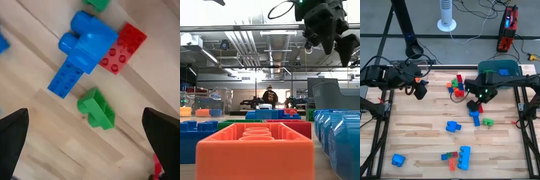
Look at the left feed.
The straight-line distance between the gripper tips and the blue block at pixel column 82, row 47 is 5 in.
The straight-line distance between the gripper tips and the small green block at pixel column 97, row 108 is 5 in.
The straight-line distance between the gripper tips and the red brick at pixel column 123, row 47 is 5 in.
